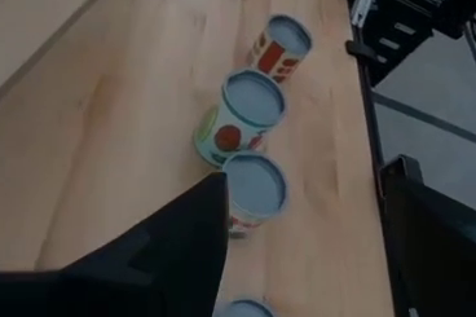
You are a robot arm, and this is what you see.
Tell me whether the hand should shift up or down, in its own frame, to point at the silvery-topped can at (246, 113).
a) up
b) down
b
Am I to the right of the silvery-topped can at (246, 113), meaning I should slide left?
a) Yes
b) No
a
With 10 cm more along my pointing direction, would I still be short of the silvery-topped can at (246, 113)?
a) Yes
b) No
a
